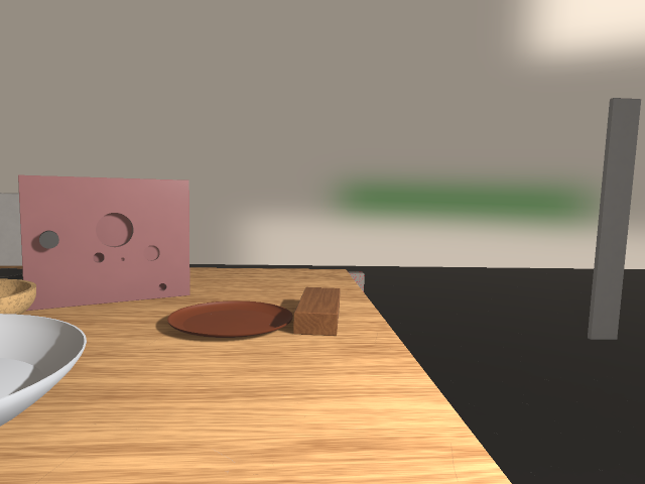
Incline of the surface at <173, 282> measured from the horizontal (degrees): 90
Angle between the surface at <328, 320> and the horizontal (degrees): 90
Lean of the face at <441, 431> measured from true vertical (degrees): 90
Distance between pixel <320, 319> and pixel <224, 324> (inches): 4
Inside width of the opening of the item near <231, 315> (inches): 5
